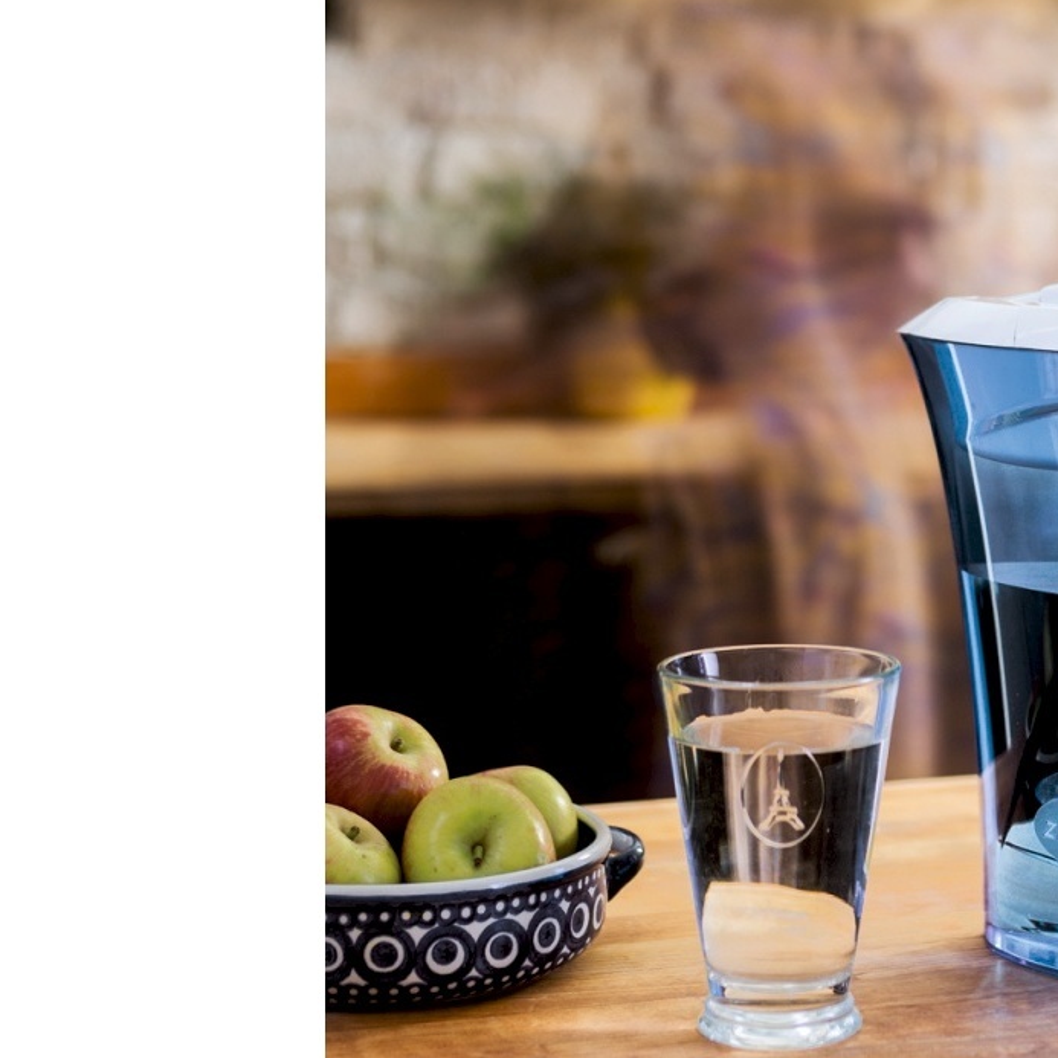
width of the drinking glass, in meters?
0.07 meters.

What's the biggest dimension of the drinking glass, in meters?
0.15 meters.

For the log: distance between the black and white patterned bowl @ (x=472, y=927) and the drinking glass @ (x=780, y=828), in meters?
0.13 meters.

